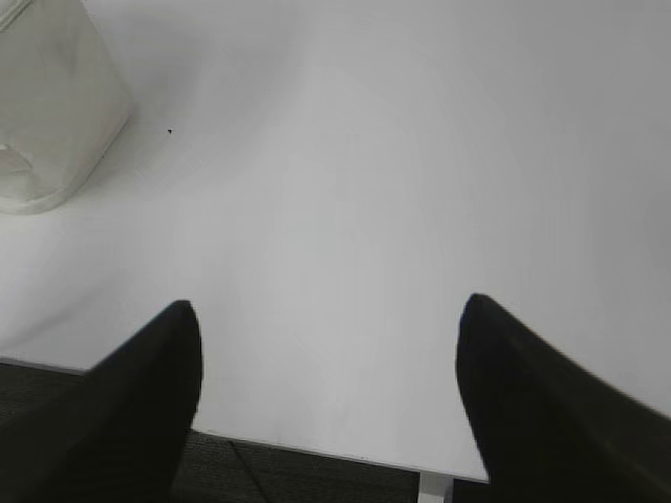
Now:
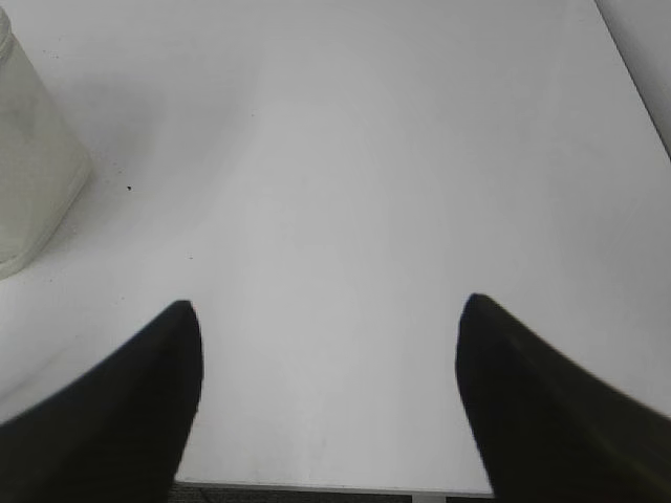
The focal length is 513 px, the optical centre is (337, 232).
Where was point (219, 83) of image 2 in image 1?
[269, 25]
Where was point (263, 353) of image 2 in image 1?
[293, 316]
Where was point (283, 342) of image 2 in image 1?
[314, 307]
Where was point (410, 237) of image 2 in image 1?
[455, 211]
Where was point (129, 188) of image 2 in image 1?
[170, 131]
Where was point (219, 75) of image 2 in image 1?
[270, 17]
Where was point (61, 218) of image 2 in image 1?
[101, 156]
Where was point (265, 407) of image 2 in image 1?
[291, 370]
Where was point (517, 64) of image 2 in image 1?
[593, 29]
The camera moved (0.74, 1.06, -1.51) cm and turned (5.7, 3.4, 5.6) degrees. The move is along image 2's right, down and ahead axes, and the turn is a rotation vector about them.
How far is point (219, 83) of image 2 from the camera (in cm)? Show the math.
In image 1: (269, 25)
Lens distortion: small
With the camera's turn undone = (269, 25) rotated by (-5.7, -3.4, -5.6) degrees = (224, 89)
Shift in y = 89 − 83 = 6 px, too small to triangulate
Depth by eye ≈ 48.5 cm
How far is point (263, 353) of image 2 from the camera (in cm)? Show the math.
In image 1: (293, 316)
Lens distortion: small
With the camera's turn undone = (293, 316) rotated by (-5.7, -3.4, -5.6) degrees = (272, 376)
Shift in y = 376 − 353 = 23 px
Pixels from centre = 376 − 232 = 144 px
Depth = (focal length × move down − pixels from centre × move ahead) ÷ shift = (513 × 1.06 − 144 × (-1.51)) ÷ 23 = (543.78 − (-217.44)) ÷ 23 = 761.22 ÷ 23 = 33.1 cm
